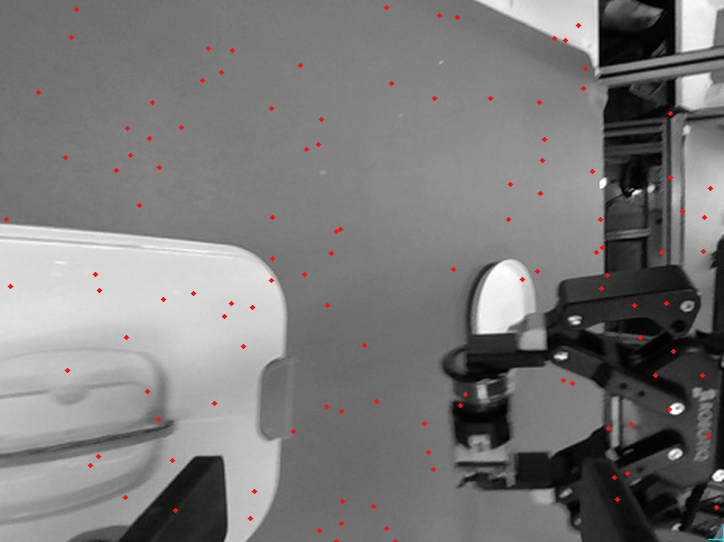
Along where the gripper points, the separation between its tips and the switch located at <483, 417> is 19 cm.
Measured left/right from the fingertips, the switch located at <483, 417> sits 3 cm to the right.
